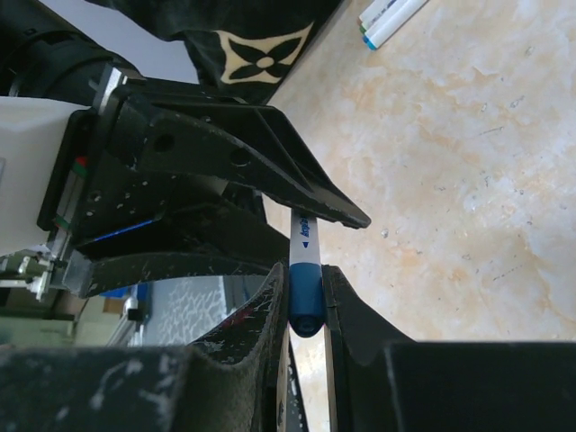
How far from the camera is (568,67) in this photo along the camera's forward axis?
9.31 inches

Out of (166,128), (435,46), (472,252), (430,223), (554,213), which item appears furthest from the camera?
(435,46)

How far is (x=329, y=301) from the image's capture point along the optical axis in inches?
4.04

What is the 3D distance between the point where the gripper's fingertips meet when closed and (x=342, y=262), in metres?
0.237

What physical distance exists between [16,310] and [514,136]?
17.417ft

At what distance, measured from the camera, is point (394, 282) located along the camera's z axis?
0.319 meters

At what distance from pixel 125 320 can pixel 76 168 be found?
0.845 meters

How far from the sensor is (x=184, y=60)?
722mm

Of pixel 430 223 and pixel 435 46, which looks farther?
pixel 435 46

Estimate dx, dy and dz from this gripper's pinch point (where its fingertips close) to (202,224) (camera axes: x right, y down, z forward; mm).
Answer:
(-51, -17, 47)

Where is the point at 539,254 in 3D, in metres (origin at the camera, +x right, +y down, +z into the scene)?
(0.156, 0.024, 0.226)

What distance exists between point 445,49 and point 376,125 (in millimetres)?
91

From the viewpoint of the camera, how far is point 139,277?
0.168 meters

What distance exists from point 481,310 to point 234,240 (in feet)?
0.565

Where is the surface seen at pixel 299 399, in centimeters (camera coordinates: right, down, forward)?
(1.2, 18.3, 38.6)

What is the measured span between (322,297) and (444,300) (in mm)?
184

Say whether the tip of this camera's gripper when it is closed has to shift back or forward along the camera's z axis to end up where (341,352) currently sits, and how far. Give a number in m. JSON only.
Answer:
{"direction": "back", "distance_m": 0.076}

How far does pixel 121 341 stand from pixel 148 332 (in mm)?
179

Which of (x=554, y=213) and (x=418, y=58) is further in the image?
(x=418, y=58)

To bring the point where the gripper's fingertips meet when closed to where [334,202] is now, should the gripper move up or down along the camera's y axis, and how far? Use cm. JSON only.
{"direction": "up", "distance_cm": 2.8}

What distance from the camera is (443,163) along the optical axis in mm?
305

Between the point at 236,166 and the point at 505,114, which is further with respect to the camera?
the point at 505,114

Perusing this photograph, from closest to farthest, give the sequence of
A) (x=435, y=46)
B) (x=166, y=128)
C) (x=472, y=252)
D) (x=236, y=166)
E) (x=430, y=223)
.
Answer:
(x=166, y=128) → (x=236, y=166) → (x=472, y=252) → (x=430, y=223) → (x=435, y=46)

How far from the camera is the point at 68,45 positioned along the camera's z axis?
0.179 metres

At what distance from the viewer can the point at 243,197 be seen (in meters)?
0.568

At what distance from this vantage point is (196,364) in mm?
37

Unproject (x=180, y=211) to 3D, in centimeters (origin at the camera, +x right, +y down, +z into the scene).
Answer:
(-5.2, -0.2, 19.4)
